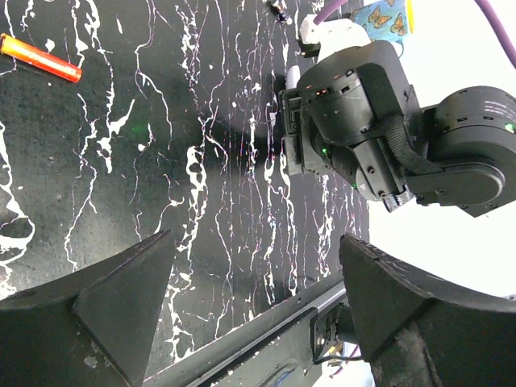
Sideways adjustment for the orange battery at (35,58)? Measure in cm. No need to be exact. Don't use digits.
left fourteen centimetres
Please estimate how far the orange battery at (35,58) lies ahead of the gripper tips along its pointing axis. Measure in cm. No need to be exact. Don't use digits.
eleven centimetres
